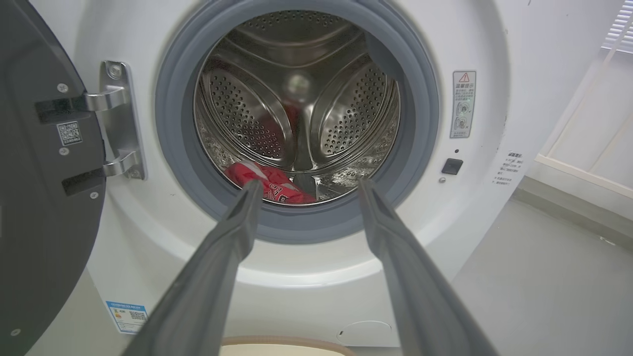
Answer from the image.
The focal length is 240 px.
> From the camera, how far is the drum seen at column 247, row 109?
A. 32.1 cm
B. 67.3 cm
B
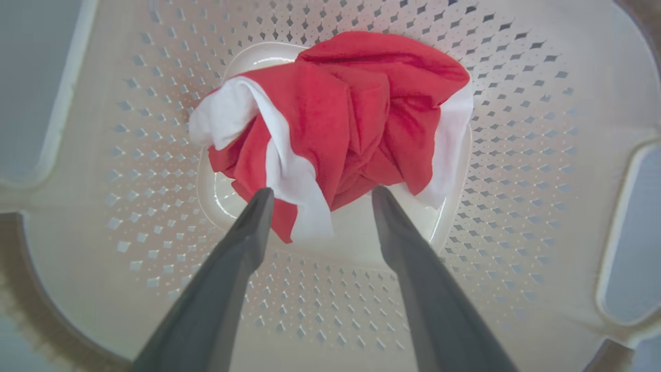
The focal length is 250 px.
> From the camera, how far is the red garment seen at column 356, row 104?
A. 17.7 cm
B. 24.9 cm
A
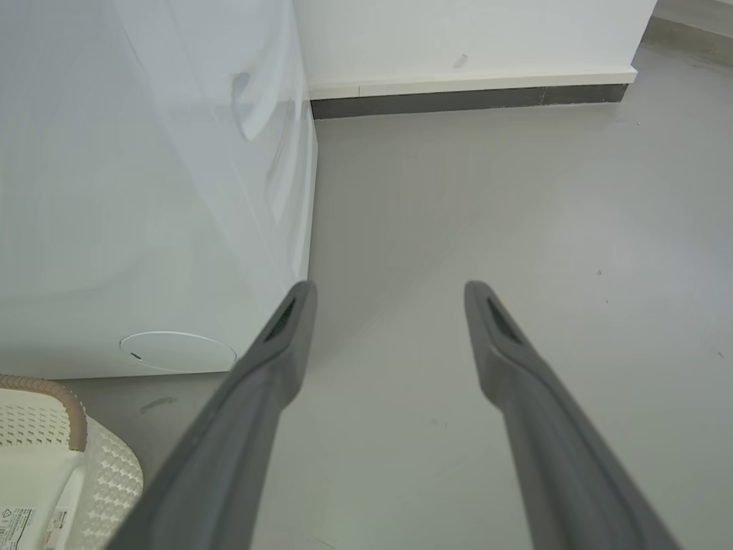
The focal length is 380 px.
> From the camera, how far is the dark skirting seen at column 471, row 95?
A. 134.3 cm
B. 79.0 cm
B
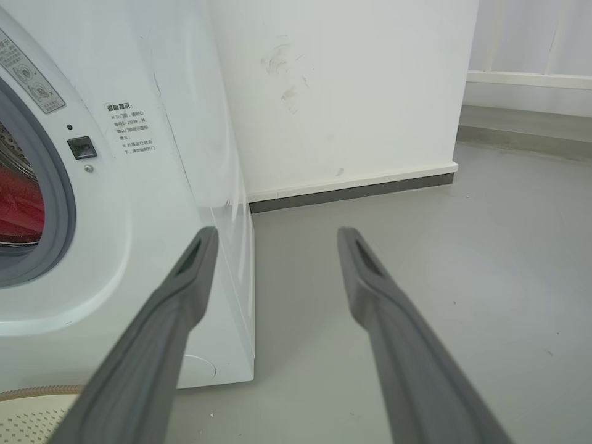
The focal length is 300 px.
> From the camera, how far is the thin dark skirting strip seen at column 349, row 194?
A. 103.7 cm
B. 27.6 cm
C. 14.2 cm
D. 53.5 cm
A
